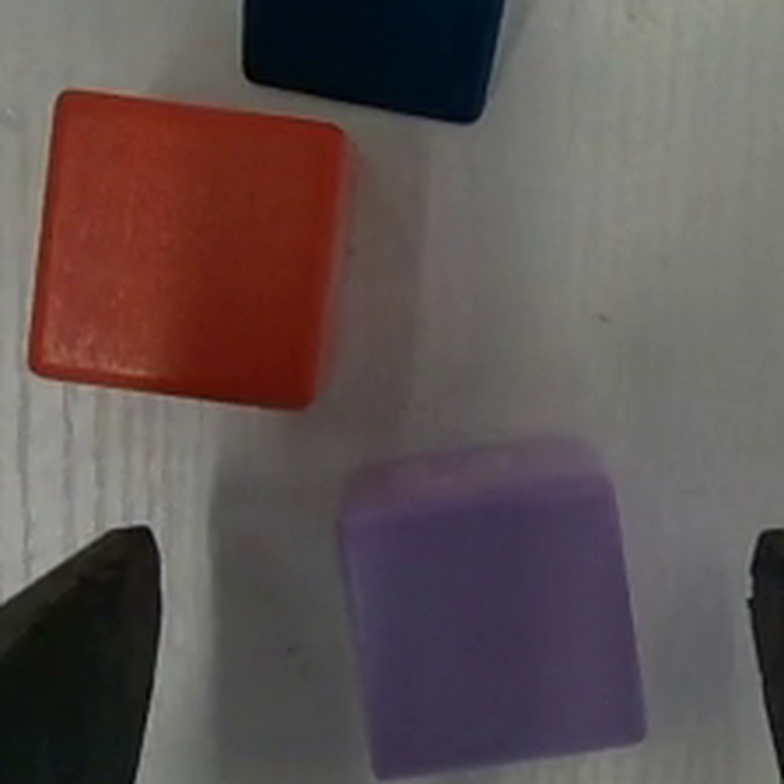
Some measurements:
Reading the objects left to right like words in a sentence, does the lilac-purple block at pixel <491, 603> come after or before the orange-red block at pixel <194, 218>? after
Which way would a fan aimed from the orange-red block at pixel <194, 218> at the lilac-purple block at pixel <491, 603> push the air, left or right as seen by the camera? right
